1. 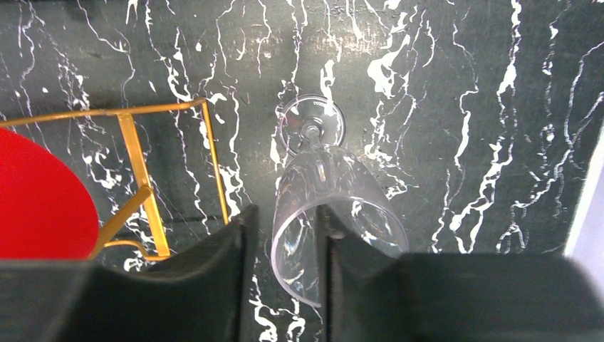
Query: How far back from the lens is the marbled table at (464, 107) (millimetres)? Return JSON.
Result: {"value_mm": 310}
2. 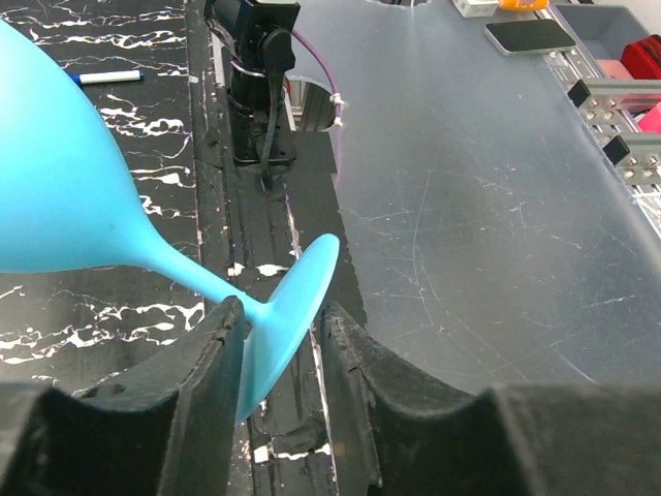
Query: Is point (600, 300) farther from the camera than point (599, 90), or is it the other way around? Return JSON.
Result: {"value": "point (599, 90)"}
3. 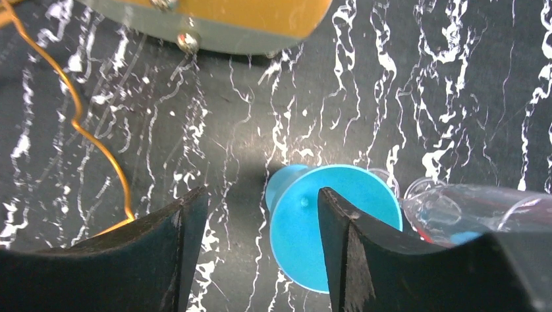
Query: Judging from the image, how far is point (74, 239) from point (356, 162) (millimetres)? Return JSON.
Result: {"value_mm": 341}
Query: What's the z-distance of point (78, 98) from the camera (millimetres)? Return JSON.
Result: {"value_mm": 315}
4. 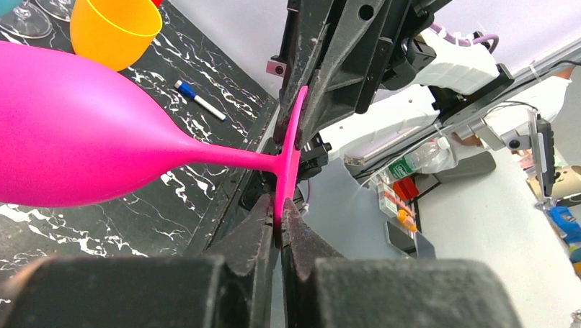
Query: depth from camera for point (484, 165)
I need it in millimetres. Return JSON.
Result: {"value_mm": 2863}
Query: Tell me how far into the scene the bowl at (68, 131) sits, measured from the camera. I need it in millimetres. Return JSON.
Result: {"value_mm": 123}
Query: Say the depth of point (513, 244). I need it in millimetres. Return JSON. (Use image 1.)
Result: {"value_mm": 373}
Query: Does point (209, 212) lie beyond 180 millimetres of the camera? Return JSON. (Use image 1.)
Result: {"value": true}
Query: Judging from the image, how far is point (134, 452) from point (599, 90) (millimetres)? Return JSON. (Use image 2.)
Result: {"value_mm": 778}
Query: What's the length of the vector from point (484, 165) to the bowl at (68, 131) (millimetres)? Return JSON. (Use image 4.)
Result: {"value_mm": 3310}
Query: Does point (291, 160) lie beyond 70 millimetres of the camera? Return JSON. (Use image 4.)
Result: {"value": true}
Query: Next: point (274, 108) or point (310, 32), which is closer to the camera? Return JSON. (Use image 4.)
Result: {"value": "point (310, 32)"}
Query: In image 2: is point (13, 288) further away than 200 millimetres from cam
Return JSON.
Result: {"value": true}
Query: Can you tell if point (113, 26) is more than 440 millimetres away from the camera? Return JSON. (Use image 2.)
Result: {"value": true}
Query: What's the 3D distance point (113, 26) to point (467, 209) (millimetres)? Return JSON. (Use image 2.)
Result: {"value_mm": 508}
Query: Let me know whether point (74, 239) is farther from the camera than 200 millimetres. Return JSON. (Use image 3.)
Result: {"value": true}
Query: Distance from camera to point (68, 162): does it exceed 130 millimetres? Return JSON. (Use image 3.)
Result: {"value": true}
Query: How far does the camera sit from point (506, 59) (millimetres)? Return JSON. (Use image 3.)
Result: {"value_mm": 367}
